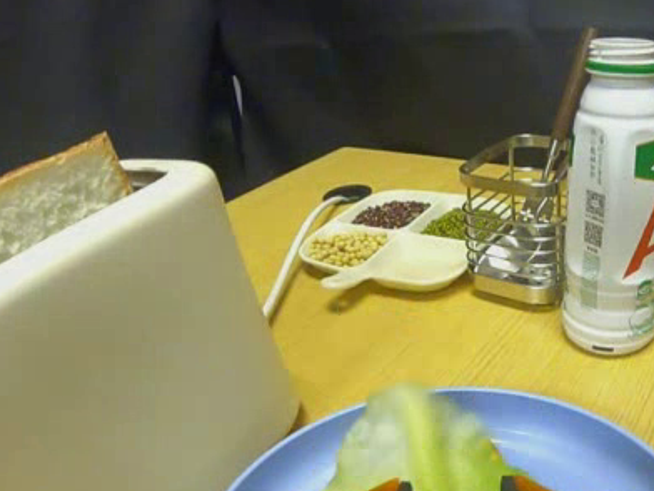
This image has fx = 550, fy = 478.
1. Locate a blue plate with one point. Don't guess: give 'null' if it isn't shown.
(x=624, y=468)
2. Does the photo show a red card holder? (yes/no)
no
